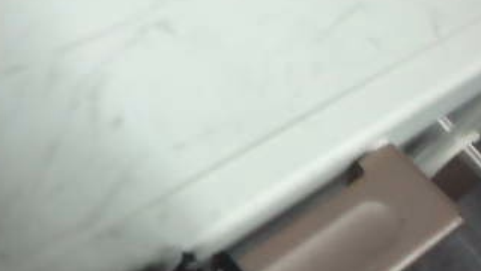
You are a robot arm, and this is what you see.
What planar move lines the claw up with the handle at column 355, row 259, no forward motion? A rough figure will do.
Needs 3 centimeters to the right and 1 centimeter down to point at the handle at column 355, row 259.
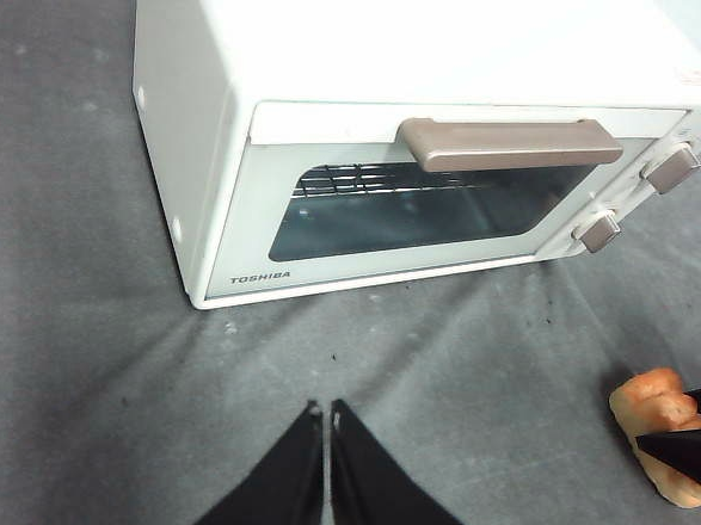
What planar move lines the claw up with the cream-white oven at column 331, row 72, no forward motion? A rough figure will do.
Needs 0 centimeters to the right and 8 centimeters up to point at the cream-white oven.
